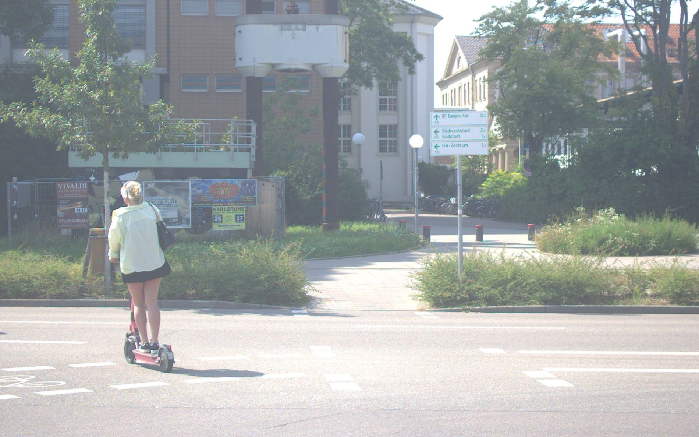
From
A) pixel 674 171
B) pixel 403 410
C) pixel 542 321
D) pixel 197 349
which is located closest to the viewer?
pixel 403 410

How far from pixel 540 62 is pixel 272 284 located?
38.1 meters

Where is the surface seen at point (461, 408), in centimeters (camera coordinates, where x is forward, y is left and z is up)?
(1020, -90, -152)

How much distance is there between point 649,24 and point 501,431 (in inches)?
1885

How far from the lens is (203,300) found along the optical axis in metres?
21.8

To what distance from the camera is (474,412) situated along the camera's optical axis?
10076 mm

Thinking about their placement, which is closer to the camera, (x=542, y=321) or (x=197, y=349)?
(x=197, y=349)

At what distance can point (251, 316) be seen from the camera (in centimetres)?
1983

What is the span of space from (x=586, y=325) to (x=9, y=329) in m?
8.27

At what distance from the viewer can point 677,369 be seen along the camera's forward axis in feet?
43.0

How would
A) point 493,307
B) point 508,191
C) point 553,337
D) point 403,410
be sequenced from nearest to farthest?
point 403,410
point 553,337
point 493,307
point 508,191

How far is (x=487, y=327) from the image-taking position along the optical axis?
18.1 m

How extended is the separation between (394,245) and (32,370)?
69.7 ft

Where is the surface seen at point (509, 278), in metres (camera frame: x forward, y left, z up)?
(21.55, -2.73, -1.03)

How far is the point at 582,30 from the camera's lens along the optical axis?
2412 inches

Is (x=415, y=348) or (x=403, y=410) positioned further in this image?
(x=415, y=348)

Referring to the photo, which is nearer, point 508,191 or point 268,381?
point 268,381

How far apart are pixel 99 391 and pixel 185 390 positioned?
31.2 inches

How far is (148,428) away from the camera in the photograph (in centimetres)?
929

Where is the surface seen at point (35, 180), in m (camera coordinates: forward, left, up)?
(34.22, 8.53, 1.02)

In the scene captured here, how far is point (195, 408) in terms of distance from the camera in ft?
33.6

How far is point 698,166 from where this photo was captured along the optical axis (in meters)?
53.2

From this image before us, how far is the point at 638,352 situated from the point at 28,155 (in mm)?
29070
